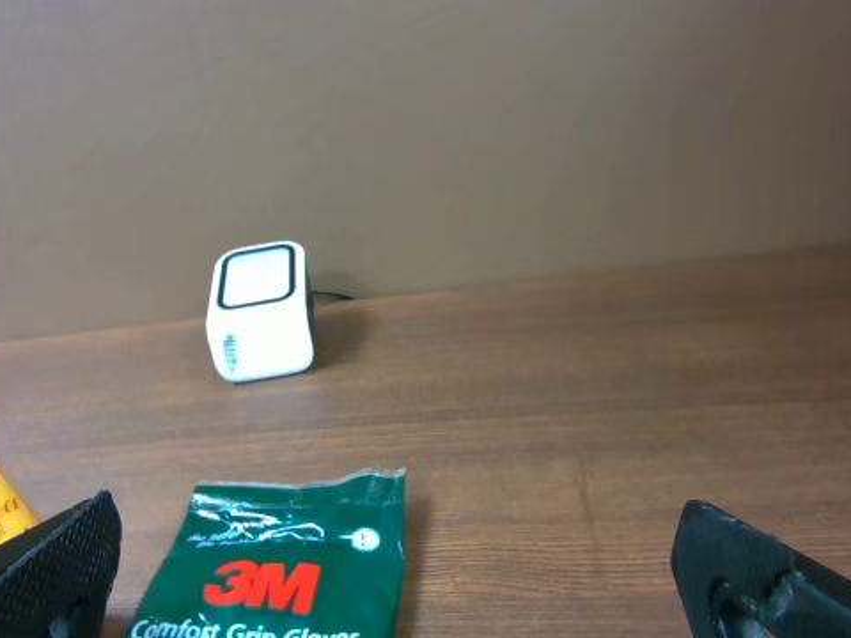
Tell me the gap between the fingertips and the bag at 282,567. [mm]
~237 mm.
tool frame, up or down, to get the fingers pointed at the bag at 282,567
Down.
